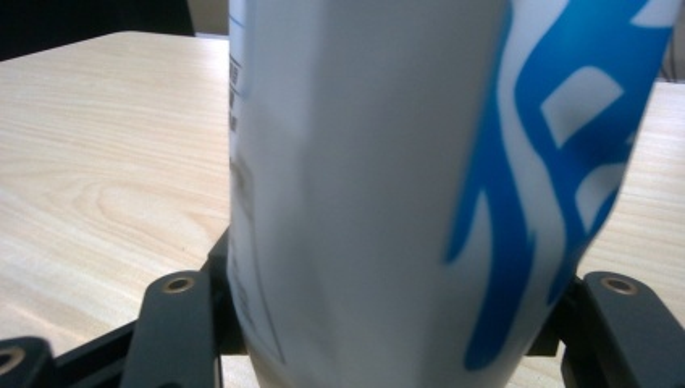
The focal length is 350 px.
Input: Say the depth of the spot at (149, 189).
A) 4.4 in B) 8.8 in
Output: B) 8.8 in
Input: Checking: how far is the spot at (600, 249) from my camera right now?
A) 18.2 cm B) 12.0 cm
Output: A) 18.2 cm
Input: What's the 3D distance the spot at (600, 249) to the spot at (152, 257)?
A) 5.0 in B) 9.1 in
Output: B) 9.1 in
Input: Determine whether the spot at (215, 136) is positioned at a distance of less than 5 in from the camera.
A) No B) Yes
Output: A) No
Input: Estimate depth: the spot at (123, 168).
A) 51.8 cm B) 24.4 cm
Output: B) 24.4 cm
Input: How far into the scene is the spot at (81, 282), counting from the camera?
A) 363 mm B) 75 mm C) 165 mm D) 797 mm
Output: C) 165 mm
